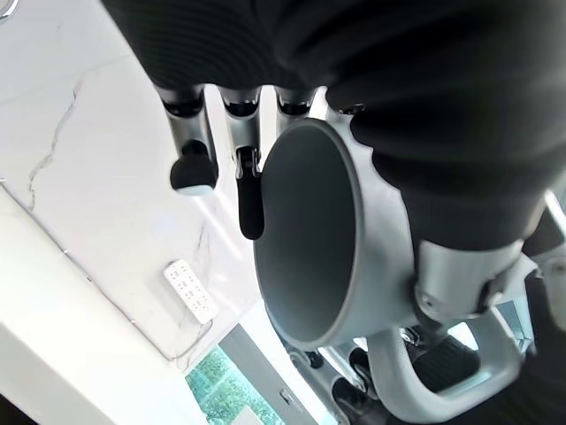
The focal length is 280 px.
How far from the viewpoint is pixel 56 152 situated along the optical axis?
0.670 metres

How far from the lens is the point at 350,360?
0.146 meters

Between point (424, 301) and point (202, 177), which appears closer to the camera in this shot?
point (424, 301)

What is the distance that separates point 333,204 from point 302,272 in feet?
0.120

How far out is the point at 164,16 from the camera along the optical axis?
63mm

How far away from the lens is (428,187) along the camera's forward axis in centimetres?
5.8

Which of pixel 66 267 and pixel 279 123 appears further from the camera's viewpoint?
pixel 66 267

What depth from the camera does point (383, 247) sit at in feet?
0.279

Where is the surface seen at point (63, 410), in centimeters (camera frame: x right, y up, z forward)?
(-20.5, -16.6, 24.8)

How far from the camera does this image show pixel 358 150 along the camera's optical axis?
80 millimetres

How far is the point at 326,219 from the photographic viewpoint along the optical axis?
130 mm

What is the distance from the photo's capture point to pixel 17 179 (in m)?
0.632

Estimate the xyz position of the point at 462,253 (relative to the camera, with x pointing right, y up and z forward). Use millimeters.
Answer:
(43, -6, 68)

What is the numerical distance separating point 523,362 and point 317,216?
110 mm

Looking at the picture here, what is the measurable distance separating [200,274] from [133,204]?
276mm

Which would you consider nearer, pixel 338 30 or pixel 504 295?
pixel 338 30

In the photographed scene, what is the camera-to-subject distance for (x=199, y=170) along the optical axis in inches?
4.46

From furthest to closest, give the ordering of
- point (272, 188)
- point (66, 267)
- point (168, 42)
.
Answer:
point (66, 267) > point (272, 188) > point (168, 42)

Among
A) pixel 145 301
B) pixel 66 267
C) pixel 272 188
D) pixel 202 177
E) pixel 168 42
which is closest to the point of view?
pixel 168 42

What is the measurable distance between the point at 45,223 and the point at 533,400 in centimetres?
87.9

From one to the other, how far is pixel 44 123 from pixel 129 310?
0.508 metres

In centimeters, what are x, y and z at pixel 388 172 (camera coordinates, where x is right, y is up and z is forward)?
(2.4, 1.4, 6.6)

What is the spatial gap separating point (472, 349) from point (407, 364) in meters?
0.046
